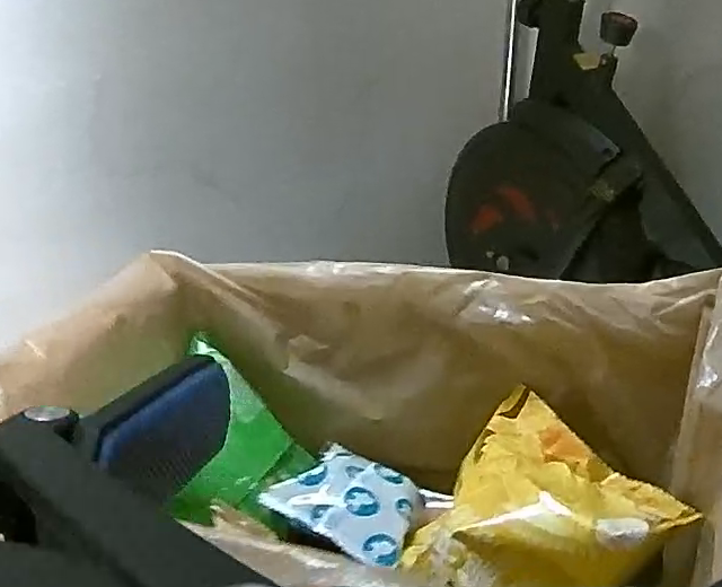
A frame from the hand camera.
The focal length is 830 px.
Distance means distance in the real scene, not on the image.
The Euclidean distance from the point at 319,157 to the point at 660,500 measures 121.8cm.
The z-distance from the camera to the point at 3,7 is 113.7cm.
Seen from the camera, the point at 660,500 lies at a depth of 34.0cm.
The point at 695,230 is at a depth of 111.5cm.
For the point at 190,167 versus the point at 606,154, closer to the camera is the point at 606,154.
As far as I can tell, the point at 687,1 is 129.8cm from the camera.
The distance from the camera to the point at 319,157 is 149.4cm.
